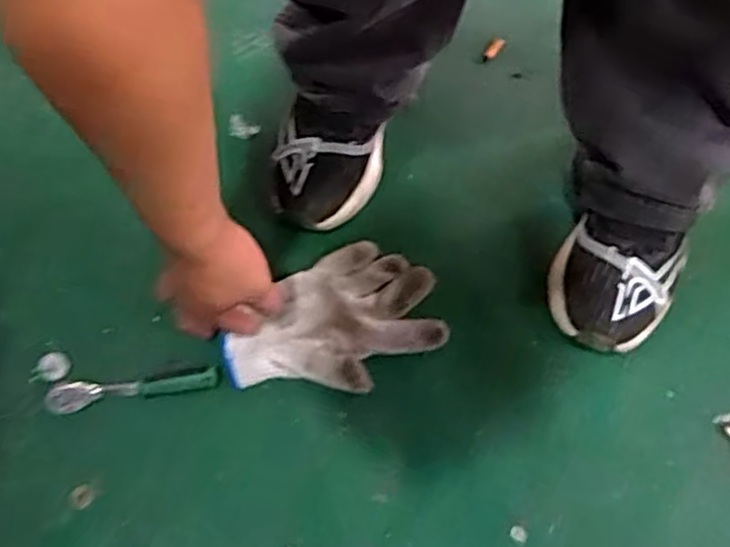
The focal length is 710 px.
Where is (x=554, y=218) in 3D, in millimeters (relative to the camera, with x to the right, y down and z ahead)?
(191, -55, 712)

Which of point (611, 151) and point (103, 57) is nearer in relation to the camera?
point (103, 57)

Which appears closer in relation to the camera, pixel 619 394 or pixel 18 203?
pixel 619 394

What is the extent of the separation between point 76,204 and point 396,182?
0.333 meters

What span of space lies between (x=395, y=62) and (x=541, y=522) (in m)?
0.421

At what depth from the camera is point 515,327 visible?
661mm

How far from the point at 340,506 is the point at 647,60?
441 millimetres

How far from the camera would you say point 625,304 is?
24.11 inches

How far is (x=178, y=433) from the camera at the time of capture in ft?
2.036

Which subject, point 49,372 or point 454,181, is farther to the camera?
point 454,181

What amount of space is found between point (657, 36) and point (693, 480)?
1.210 feet

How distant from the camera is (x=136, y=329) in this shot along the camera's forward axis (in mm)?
666

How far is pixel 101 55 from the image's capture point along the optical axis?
306mm

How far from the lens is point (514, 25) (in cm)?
93.7

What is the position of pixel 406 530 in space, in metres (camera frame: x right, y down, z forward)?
(0.034, 0.211, 0.581)

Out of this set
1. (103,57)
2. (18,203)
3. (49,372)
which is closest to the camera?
(103,57)

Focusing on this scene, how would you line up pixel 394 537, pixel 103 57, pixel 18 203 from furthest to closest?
1. pixel 18 203
2. pixel 394 537
3. pixel 103 57

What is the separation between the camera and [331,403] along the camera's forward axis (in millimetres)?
624

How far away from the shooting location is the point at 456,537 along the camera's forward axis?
1.901ft

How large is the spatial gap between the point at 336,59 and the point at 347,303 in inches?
8.89

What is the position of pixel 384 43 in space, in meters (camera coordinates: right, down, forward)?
(0.018, -0.211, 0.648)

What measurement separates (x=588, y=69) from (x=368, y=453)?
375mm

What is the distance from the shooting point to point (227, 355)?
0.631 m
